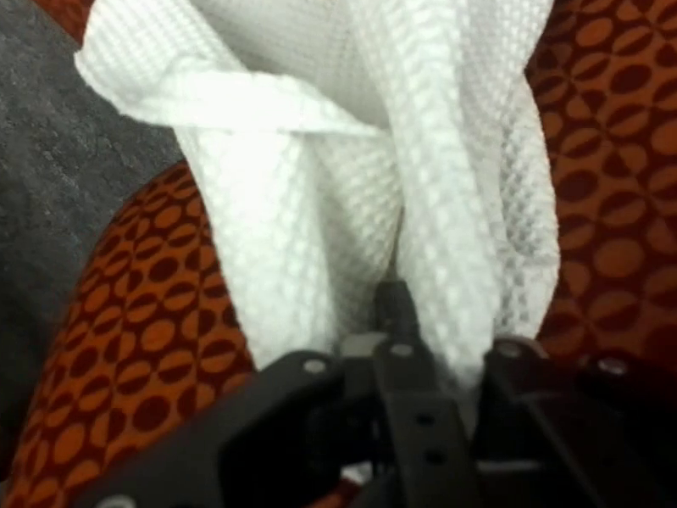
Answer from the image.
Q1. What's the camera depth reading for the surface at column 472, row 197 in inches? Leave out the unit.
A1. 5.8

Q2. does the surface at column 599, row 419 sit closer to the lens than the surface at column 370, row 378 does
(yes/no)
A2. yes

Q3. Depth of the surface at column 425, row 285 from the viewer in inches? Leave out the unit.
A3. 5.8

